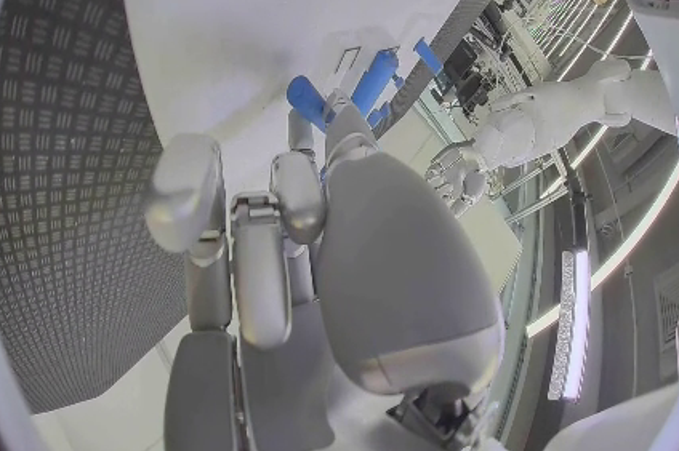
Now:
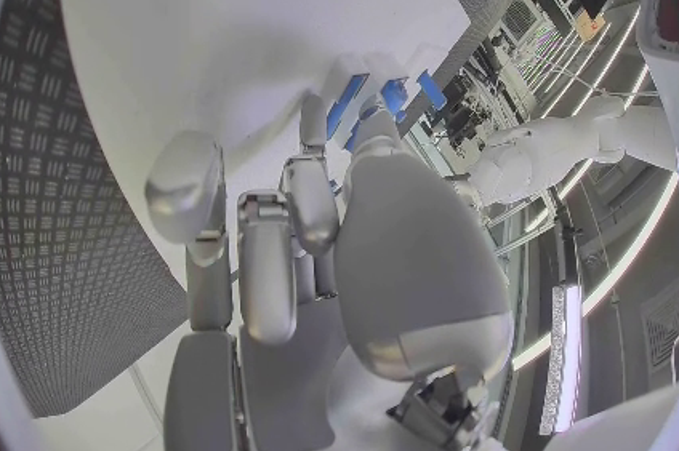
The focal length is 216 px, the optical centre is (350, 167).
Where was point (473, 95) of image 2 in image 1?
[483, 60]
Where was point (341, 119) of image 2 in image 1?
[338, 88]
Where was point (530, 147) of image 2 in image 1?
[533, 111]
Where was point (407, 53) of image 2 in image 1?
[400, 25]
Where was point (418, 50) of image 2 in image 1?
[411, 21]
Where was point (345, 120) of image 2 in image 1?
[342, 89]
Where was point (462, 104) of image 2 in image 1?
[472, 70]
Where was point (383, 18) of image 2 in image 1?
out of view
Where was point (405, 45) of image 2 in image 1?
[397, 19]
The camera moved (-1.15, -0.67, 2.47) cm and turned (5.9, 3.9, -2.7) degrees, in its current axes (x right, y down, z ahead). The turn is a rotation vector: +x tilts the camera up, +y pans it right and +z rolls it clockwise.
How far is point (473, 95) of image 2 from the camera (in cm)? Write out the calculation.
Match in image 1: (483, 60)
Lens distortion: too large to triangulate
Depth by eye ≈ 150.5 cm
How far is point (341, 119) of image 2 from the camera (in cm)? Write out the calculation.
Match in image 1: (338, 88)
Lens distortion: too large to triangulate
Depth by eye ≈ 14.9 cm
